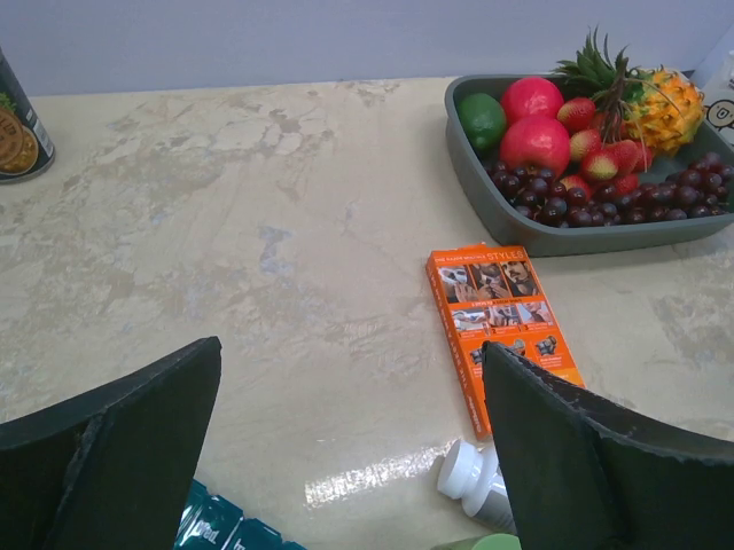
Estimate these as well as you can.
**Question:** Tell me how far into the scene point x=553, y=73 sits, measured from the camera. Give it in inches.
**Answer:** About 21.9 in from the camera.

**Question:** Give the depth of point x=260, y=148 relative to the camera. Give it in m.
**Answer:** About 0.506 m.

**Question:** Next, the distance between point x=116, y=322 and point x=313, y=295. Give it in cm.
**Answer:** Approximately 16.5 cm.

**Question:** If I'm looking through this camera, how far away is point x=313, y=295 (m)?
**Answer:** Estimated at 0.410 m.

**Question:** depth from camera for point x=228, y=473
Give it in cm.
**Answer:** I'd say 31.7 cm.

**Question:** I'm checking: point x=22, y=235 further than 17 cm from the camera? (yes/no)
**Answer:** Yes

